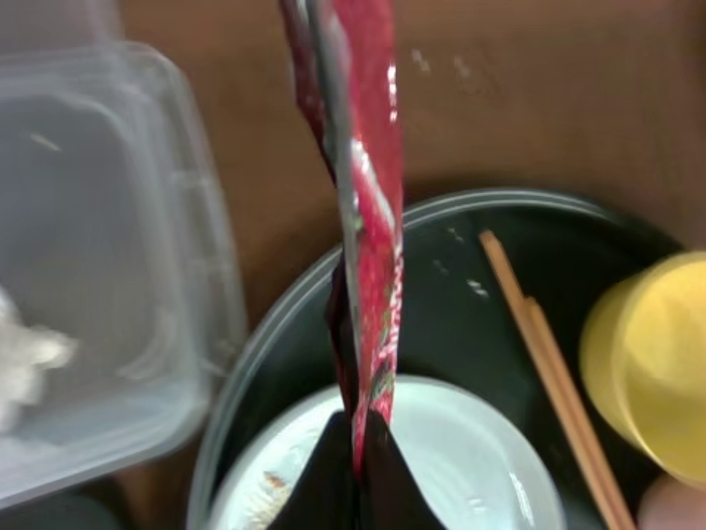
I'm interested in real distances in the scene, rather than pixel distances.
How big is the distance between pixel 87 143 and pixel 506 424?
0.265 meters

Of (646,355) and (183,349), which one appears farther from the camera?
(646,355)

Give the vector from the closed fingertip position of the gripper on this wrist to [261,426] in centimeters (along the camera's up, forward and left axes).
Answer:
(-4.9, 15.0, 4.8)

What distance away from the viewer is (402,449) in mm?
256

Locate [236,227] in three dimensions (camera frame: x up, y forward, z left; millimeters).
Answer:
(20, 259, 63)

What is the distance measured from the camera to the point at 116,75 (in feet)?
0.827

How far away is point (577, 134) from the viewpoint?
12.02 inches

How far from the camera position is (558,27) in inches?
12.24

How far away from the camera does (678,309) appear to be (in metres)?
0.293

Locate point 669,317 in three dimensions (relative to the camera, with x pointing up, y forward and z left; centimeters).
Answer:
(-3.3, 29.5, -19.9)

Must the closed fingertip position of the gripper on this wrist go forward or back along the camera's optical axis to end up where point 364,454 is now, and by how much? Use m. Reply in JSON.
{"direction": "back", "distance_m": 0.021}

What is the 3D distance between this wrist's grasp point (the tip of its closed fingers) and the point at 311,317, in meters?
0.161

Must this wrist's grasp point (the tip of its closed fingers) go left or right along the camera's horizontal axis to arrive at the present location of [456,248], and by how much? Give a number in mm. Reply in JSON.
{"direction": "right", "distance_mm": 59}

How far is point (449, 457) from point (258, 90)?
229 mm

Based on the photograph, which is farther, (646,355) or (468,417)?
(646,355)

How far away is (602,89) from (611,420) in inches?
8.29

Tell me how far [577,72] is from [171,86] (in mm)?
253

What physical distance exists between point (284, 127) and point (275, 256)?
0.073m

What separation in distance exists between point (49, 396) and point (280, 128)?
18.0 cm

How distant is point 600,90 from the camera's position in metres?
0.312

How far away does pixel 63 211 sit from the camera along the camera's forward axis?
0.242m

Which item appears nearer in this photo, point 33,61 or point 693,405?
point 33,61

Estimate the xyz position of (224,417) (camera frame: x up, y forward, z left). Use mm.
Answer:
(-75, 237, 64)

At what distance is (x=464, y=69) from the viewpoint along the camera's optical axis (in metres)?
0.294

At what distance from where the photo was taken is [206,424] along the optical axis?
0.802 ft
